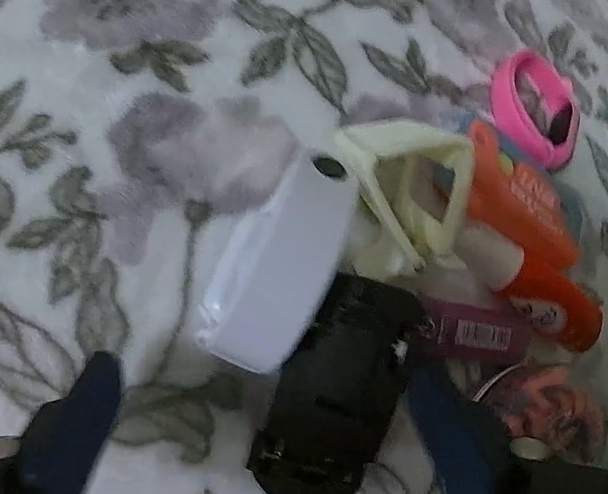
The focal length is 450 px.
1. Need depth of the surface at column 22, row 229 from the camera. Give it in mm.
125 millimetres
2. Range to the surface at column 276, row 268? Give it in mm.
102 millimetres
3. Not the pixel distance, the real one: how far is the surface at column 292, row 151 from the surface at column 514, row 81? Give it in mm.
114 millimetres
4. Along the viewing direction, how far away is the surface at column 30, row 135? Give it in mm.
131 millimetres
